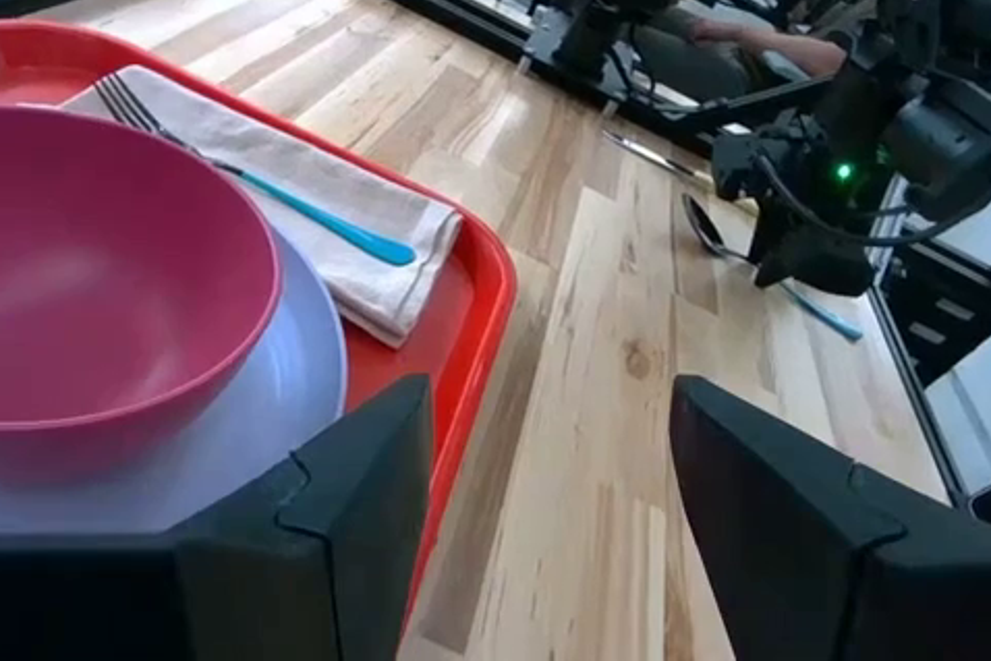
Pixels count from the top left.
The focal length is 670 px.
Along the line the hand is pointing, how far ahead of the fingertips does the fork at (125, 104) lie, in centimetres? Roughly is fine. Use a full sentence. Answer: The gripper's remaining advance to be level with the fork at (125, 104) is 31 centimetres.
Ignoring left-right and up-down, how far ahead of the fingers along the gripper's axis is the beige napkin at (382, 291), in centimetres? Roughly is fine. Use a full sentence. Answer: Counting only the direction the gripper points, the beige napkin is ahead of the jaw tips by 25 centimetres.
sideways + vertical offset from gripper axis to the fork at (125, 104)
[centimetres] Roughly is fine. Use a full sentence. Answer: Lining up the fingers on the fork at (125, 104) means moving them 23 centimetres to the left and 3 centimetres up.
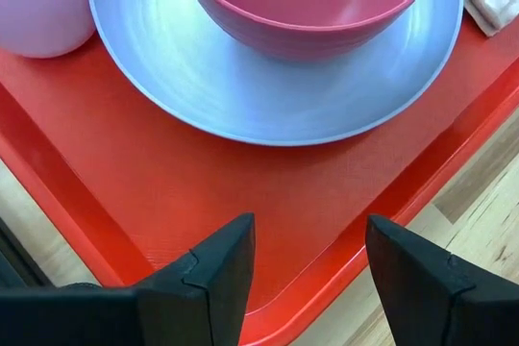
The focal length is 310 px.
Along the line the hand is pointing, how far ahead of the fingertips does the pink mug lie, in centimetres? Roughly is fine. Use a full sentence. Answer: The gripper's remaining advance to be level with the pink mug is 10 centimetres.
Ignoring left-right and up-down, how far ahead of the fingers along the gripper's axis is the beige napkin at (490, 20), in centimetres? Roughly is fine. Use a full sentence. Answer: Counting only the direction the gripper points, the beige napkin is ahead of the jaw tips by 17 centimetres.
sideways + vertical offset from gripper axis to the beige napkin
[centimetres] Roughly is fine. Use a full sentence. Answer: Lining up the fingers on the beige napkin means moving them 15 centimetres to the right and 9 centimetres up.
